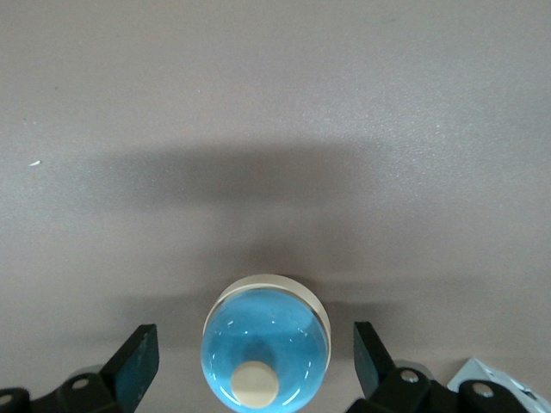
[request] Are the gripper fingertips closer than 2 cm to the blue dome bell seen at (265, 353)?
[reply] no
